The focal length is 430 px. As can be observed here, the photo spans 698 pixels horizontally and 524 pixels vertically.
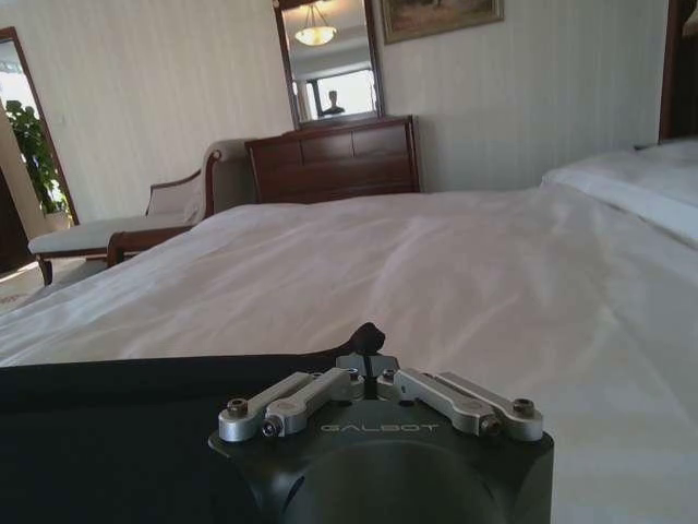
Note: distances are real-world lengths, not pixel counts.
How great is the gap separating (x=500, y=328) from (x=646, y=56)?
318.7 cm

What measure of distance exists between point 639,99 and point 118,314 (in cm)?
332.5

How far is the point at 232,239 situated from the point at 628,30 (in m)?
3.019

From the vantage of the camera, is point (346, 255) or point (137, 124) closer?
point (346, 255)

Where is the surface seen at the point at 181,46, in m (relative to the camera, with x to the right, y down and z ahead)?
(-1.280, -1.730, 3.344)

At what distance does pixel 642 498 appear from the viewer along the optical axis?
0.234 metres

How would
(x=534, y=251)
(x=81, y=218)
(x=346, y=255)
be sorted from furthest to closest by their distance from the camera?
(x=81, y=218)
(x=346, y=255)
(x=534, y=251)

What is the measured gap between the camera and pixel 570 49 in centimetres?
276.7

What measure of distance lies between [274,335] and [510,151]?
299.8 centimetres

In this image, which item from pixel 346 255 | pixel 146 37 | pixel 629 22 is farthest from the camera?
pixel 146 37

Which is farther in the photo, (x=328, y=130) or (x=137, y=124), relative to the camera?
(x=137, y=124)

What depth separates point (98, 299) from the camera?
701 millimetres

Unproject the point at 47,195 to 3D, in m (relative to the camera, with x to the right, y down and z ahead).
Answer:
(-3.293, -0.772, 4.704)

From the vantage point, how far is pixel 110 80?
11.741 feet

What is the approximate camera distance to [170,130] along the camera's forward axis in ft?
11.783

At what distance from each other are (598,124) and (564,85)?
13.85 inches

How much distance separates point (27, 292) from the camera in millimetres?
3304

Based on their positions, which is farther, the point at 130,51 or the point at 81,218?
the point at 81,218

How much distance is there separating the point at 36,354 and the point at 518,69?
10.418ft

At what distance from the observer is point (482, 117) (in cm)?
301.5

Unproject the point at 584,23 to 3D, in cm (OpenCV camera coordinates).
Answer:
(154.0, -155.0, 270.7)

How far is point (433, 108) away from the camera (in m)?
3.073

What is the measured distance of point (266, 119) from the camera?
337.2 centimetres
